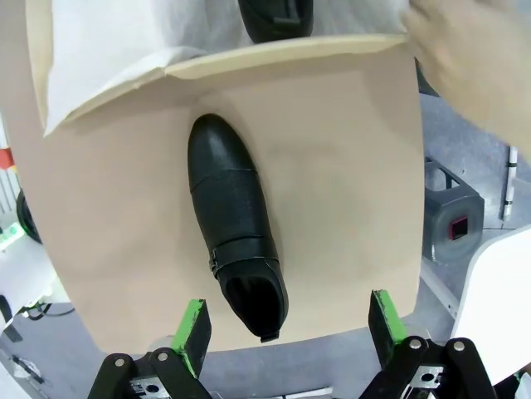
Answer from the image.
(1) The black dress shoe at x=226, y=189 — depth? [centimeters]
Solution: Approximately 32.0 cm.
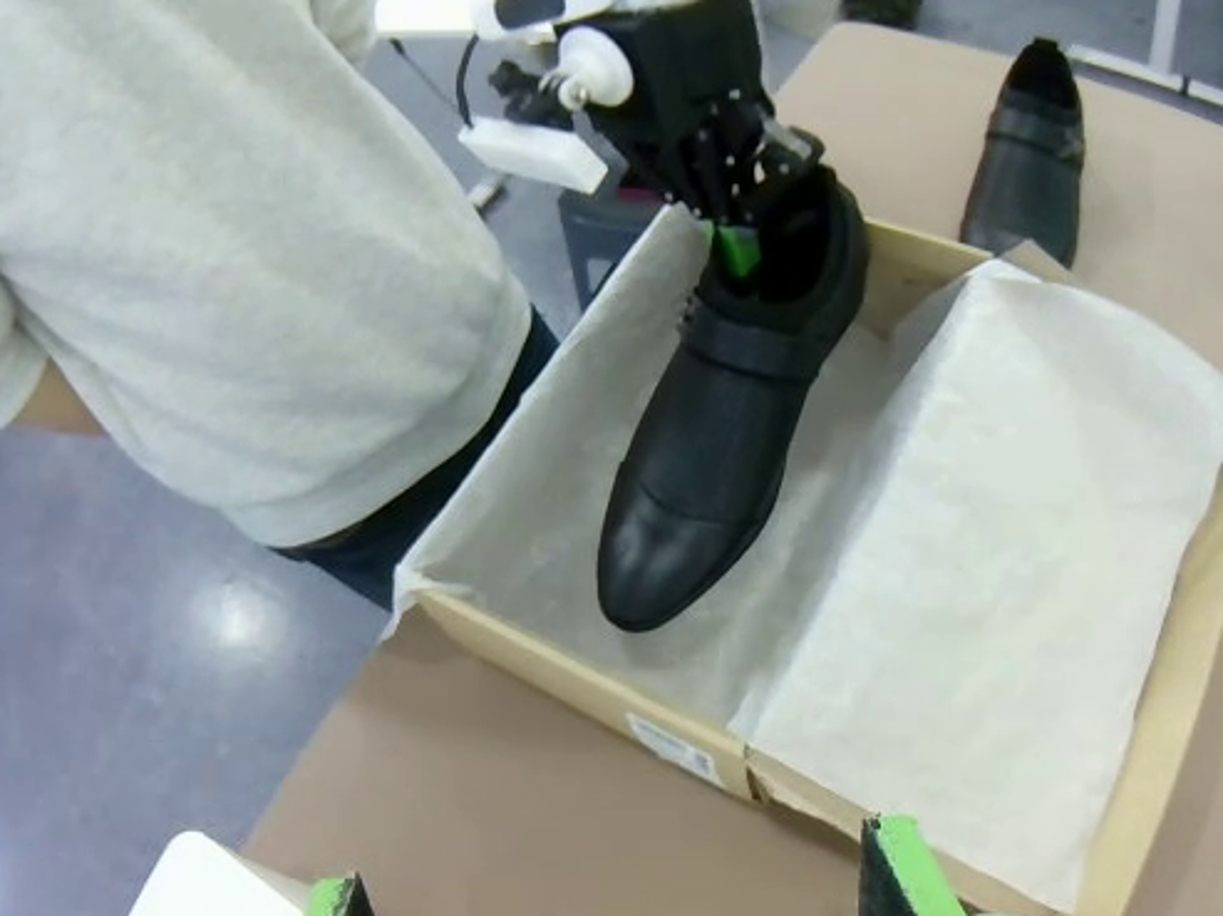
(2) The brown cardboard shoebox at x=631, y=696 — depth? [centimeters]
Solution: Approximately 41.4 cm.
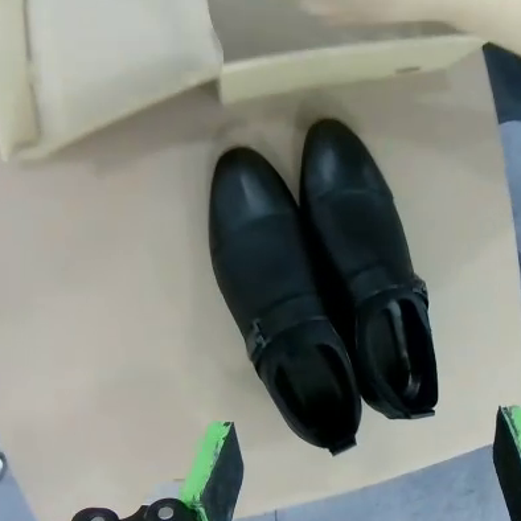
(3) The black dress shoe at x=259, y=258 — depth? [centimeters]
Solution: Approximately 38.1 cm.
